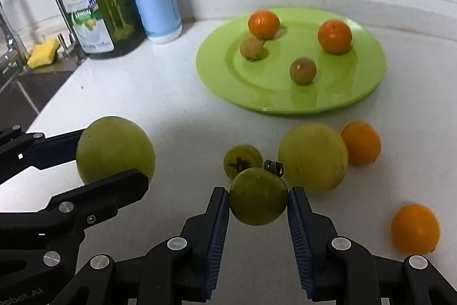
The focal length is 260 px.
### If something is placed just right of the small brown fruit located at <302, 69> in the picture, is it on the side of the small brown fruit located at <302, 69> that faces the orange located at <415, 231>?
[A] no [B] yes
B

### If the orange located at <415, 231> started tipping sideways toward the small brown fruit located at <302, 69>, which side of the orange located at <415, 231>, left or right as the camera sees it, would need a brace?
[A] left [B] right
A

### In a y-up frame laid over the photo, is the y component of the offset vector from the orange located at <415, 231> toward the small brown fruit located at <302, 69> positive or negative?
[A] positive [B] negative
A

